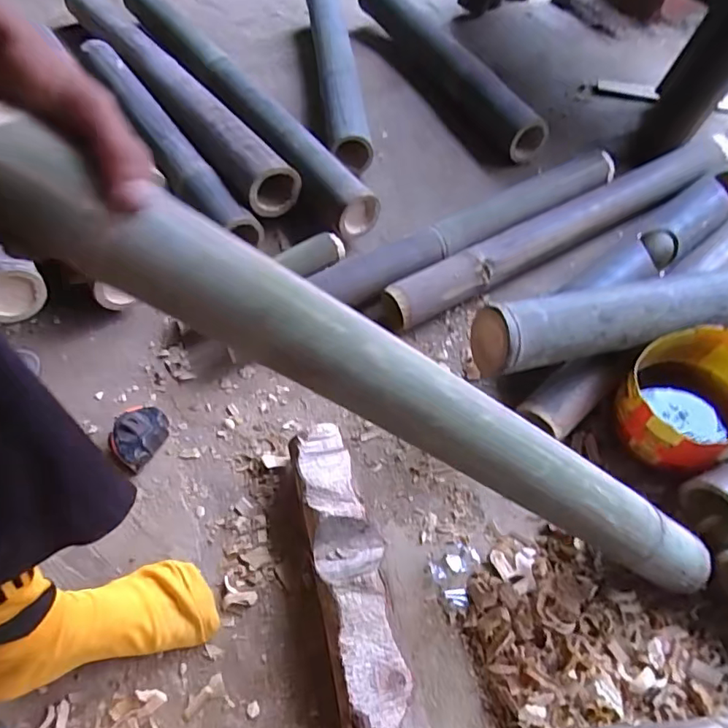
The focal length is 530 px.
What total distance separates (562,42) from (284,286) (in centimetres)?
101.7

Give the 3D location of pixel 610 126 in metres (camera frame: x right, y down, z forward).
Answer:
(0.408, -0.391, 0.905)

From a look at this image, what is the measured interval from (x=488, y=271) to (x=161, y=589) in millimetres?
535

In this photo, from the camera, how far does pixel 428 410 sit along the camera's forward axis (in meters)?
0.369

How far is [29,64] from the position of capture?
0.268 metres

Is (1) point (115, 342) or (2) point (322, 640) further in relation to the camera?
(1) point (115, 342)

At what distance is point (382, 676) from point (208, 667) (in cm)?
17.5

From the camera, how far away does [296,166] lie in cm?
78.9

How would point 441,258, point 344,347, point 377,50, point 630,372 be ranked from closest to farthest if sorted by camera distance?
point 344,347 → point 630,372 → point 441,258 → point 377,50

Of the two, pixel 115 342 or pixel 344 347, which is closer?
pixel 344 347

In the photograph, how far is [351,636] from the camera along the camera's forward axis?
463 mm

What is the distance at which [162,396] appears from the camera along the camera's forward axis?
67.3 cm

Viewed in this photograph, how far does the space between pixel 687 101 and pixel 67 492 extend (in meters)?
0.935

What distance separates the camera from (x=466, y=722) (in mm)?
478

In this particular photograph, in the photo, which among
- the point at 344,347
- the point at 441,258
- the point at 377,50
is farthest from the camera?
the point at 377,50

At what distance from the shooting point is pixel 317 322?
13.22 inches

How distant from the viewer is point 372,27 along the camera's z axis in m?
1.095

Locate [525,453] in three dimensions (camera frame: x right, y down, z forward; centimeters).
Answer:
(12.2, 6.8, 40.1)

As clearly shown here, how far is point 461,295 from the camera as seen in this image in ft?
2.325

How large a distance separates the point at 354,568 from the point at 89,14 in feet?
4.249

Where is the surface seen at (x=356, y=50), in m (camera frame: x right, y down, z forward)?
(-0.015, -0.623, 1.086)

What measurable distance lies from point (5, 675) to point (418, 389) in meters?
0.401

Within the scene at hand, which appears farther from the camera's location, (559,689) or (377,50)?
(377,50)
